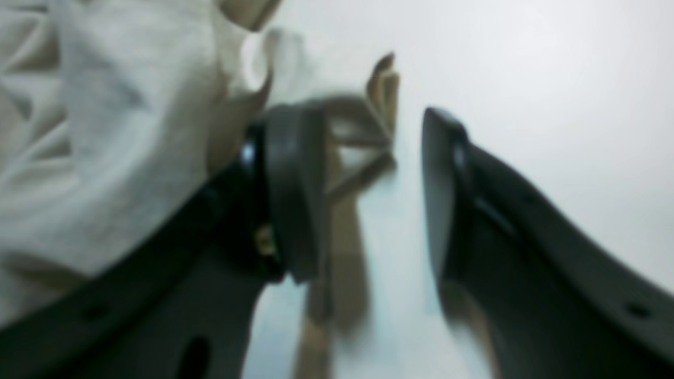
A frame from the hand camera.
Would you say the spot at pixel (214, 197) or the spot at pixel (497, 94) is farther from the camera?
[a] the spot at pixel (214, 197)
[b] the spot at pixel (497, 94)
[b]
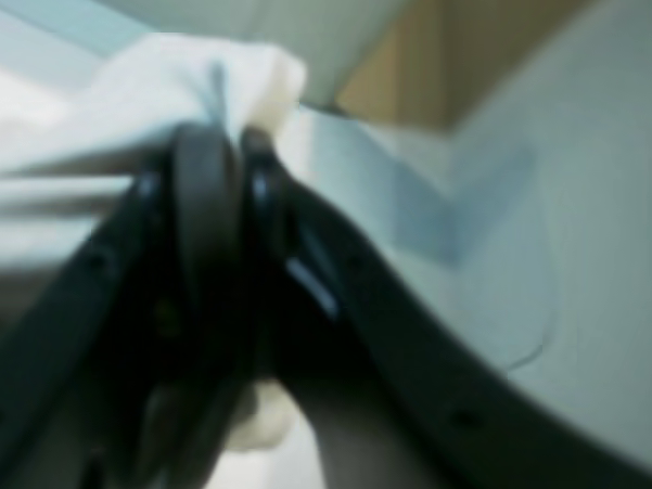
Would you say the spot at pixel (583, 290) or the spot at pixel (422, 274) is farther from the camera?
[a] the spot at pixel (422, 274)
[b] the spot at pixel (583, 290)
[a]
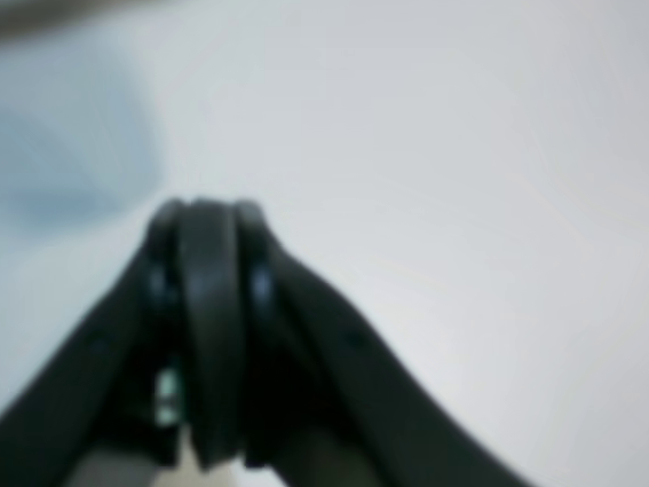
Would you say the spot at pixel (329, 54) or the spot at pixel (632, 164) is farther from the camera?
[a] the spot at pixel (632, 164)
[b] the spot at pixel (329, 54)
[a]
